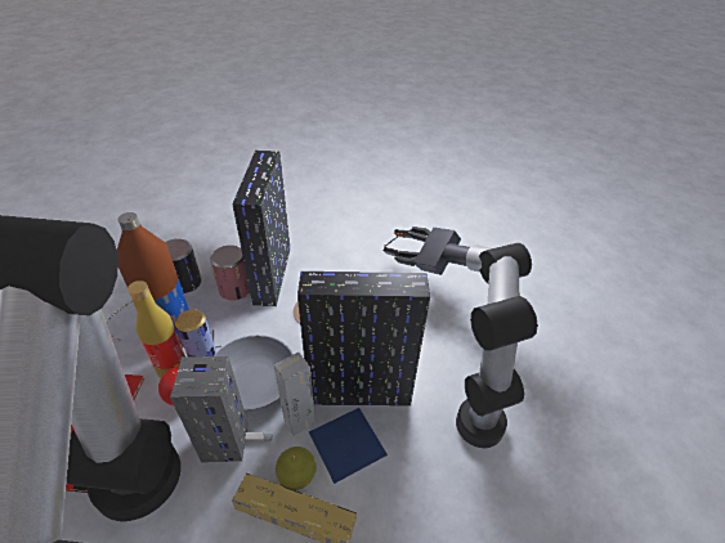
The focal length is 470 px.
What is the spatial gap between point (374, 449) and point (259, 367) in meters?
0.283

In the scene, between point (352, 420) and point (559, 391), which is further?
point (559, 391)

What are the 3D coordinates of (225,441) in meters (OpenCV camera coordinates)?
(-0.220, 0.275, 0.765)

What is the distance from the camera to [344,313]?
0.714 meters

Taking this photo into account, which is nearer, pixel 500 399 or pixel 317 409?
pixel 500 399

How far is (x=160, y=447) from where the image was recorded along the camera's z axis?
2.410ft

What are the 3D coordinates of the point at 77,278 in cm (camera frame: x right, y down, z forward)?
(-30.2, 0.8, 50.6)

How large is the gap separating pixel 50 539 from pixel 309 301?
1.274 feet

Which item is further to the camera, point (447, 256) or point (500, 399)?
point (447, 256)

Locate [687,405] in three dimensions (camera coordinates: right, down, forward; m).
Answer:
(0.630, 0.262, 0.910)

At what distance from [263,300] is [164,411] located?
0.987 ft

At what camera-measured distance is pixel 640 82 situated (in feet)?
6.801

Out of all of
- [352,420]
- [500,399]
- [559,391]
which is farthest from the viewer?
[559,391]

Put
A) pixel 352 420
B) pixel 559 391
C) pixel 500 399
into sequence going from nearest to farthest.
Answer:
pixel 500 399
pixel 352 420
pixel 559 391

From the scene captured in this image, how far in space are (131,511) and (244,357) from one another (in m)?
0.323

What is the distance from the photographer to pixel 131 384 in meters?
0.909

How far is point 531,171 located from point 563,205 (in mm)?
187

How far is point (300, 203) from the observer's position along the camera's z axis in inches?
53.46

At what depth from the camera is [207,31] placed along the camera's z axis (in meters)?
2.403

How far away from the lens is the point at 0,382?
464 millimetres

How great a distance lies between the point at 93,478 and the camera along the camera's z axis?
2.228 feet

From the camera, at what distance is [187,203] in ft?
4.412

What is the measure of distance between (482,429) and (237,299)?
593 millimetres
